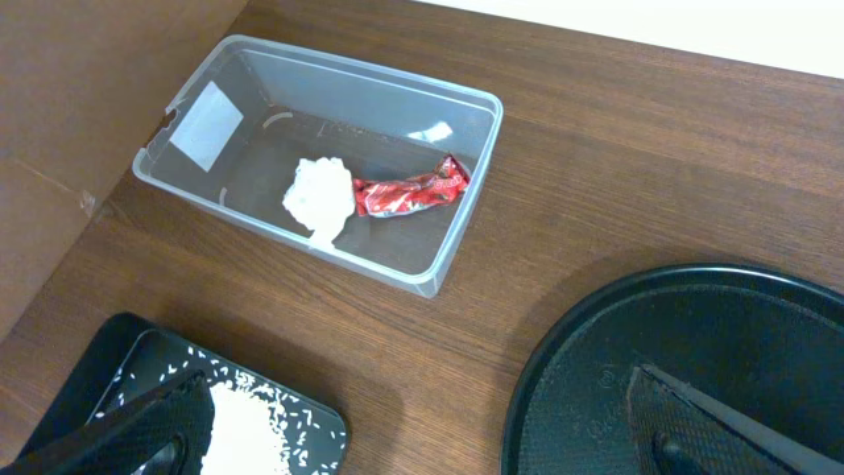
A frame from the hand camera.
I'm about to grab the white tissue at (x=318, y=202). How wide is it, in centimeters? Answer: The physical width of the white tissue at (x=318, y=202) comes out to 7.5 cm.
